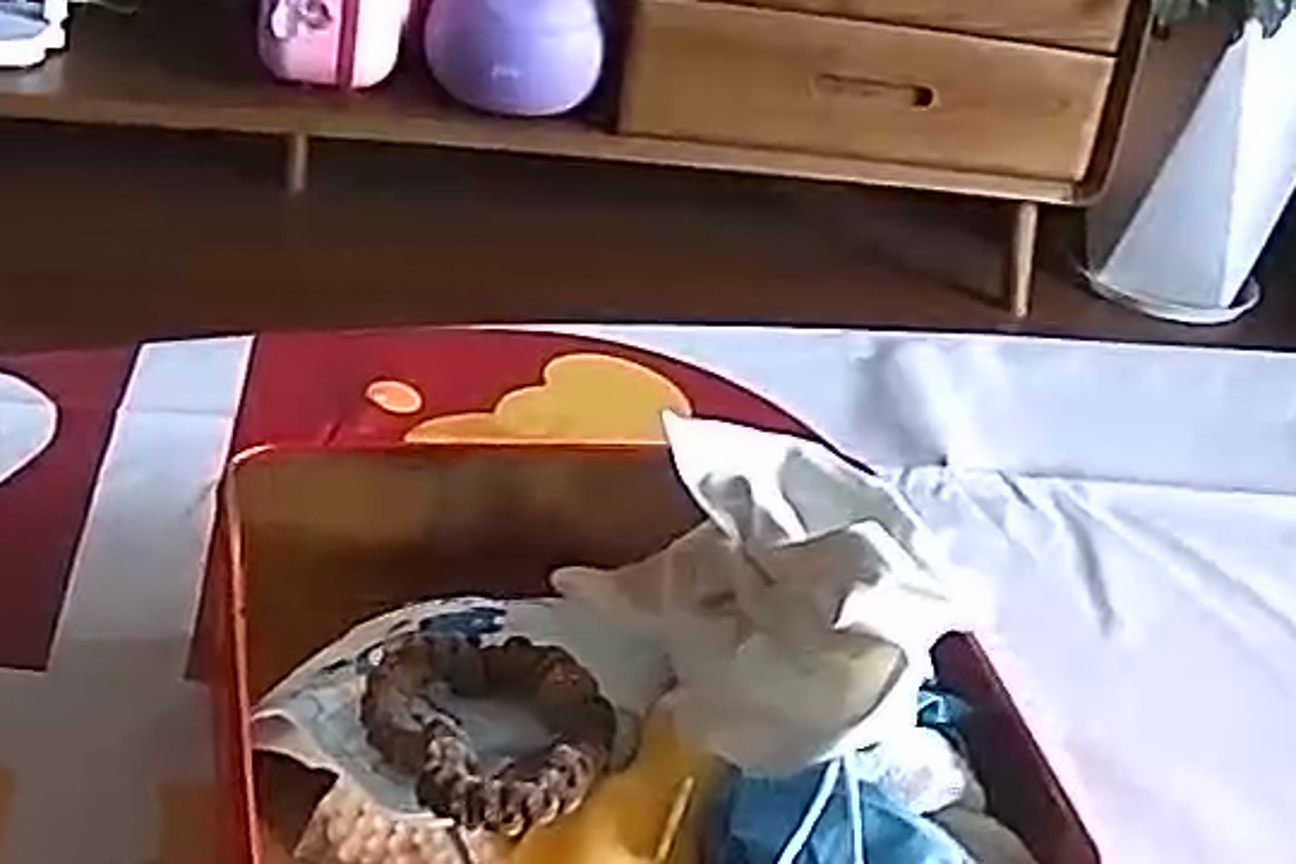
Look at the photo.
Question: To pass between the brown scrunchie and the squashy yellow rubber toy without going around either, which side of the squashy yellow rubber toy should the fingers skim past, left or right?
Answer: left

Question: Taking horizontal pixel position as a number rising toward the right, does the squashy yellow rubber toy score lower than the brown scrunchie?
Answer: no

